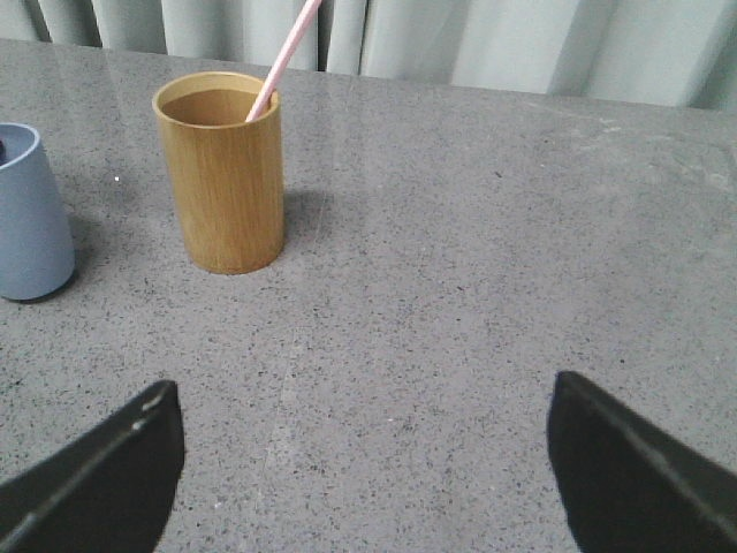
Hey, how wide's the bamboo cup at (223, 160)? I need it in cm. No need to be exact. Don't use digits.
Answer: eight centimetres
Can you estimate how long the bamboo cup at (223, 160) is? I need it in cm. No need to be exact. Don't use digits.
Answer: fifteen centimetres
